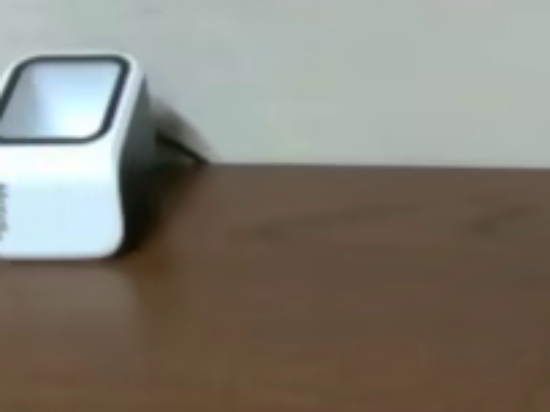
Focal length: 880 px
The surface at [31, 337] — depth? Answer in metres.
Depth: 0.453 metres.
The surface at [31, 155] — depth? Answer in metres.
Depth: 0.507 metres.
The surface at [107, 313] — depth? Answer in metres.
Depth: 0.469 metres.
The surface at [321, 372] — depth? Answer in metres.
Depth: 0.402 metres.
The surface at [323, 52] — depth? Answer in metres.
Depth: 0.589 metres.
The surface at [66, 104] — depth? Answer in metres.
Depth: 0.546 metres.
